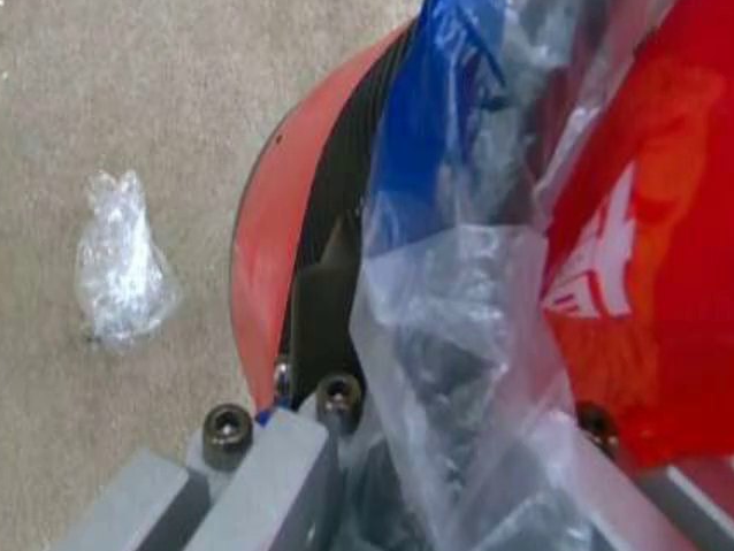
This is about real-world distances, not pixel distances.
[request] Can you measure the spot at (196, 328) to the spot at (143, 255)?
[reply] about 81 millimeters
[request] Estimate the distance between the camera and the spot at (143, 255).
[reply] about 436 millimeters
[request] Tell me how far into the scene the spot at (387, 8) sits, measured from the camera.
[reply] about 737 millimeters
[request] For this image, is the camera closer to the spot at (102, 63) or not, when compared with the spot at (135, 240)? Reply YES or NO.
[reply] NO
